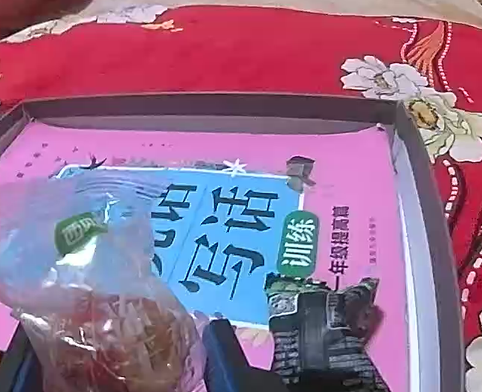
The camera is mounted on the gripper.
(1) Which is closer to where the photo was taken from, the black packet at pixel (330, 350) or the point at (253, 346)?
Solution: The black packet at pixel (330, 350) is closest.
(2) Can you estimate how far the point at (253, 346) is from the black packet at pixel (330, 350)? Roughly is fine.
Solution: About 0.04 meters.
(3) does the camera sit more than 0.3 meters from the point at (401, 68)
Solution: Yep.
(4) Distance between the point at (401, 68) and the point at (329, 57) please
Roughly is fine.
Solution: Close to 0.08 meters.
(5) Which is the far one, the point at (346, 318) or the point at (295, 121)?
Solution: Farther: the point at (295, 121)
